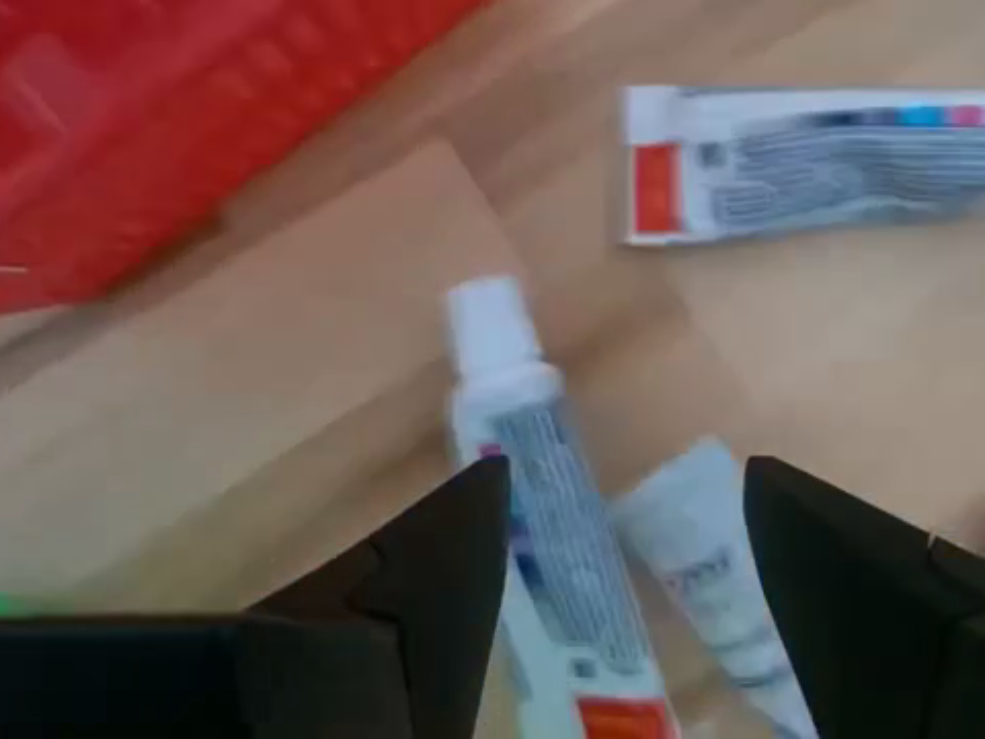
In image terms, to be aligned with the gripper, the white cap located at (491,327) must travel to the right.
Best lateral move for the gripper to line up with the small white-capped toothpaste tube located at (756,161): right.
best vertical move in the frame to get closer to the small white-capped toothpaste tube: up
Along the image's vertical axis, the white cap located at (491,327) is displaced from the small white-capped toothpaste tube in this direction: down.
